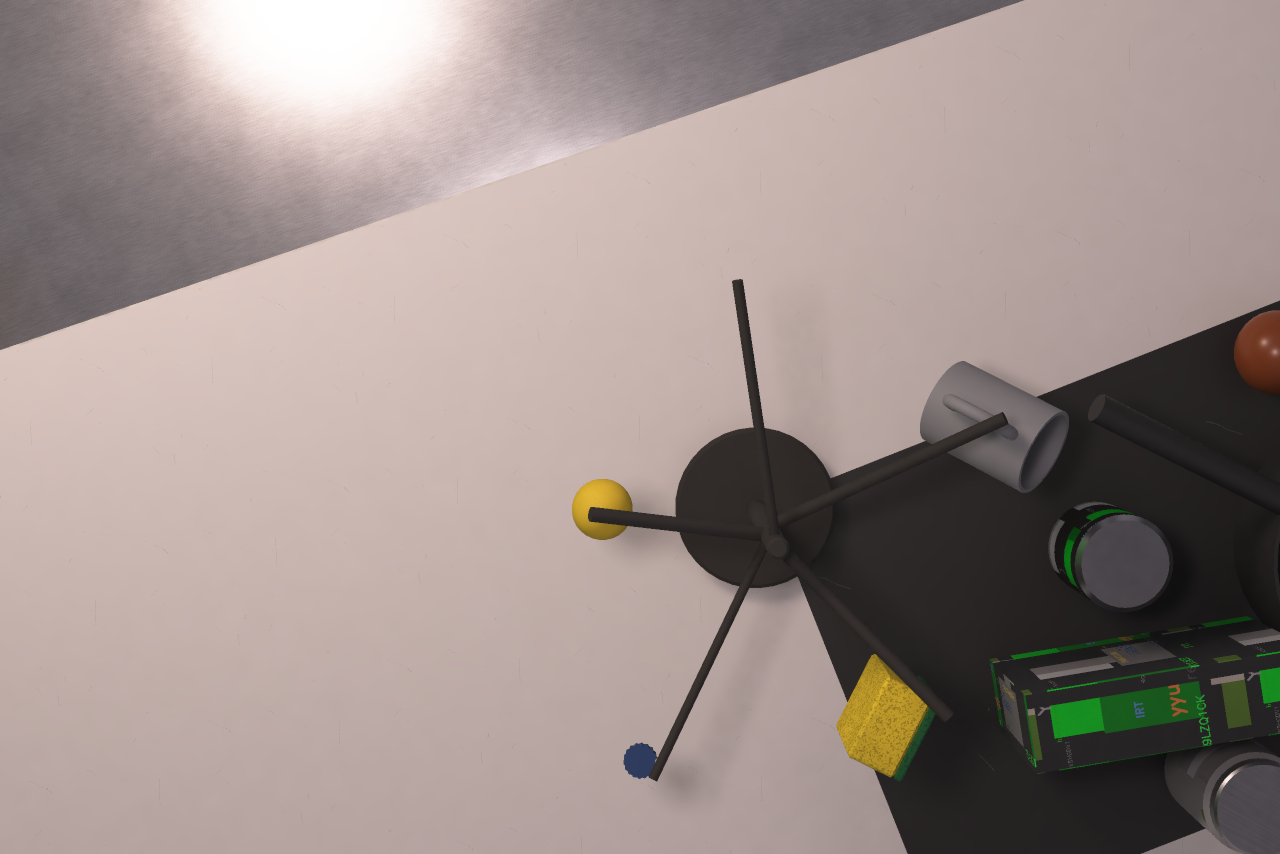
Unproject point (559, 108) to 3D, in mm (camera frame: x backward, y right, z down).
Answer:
(-2532, -100, -394)

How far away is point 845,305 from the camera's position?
64.35 inches

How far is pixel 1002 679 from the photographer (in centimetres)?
159.6

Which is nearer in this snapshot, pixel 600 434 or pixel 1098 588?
pixel 1098 588

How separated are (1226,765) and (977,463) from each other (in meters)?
0.30

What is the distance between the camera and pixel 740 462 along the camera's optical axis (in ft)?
5.34

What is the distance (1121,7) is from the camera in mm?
1620

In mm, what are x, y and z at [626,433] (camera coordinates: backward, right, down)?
(-1641, -11, 5)

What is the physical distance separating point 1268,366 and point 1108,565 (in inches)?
8.05

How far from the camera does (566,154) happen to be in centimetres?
253.5

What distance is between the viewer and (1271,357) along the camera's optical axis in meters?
1.57

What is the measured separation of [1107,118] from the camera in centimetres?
162.5

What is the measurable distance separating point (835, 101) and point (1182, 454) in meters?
0.39

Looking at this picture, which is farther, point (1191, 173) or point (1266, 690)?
point (1191, 173)

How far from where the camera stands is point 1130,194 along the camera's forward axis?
64.13 inches

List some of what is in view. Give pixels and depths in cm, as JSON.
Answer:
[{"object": "bolt", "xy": [639, 760], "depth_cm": 143.7}, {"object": "sponge", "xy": [884, 721], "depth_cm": 138.5}]

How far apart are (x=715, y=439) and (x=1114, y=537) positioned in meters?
0.32
